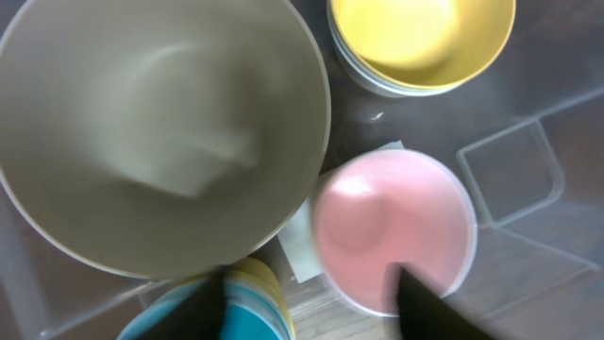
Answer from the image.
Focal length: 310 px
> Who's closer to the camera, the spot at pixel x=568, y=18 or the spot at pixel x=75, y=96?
spot at pixel x=75, y=96
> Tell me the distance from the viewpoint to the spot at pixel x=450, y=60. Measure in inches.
8.9
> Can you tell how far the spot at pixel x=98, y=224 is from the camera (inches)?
6.6
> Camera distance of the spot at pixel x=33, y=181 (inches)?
6.1
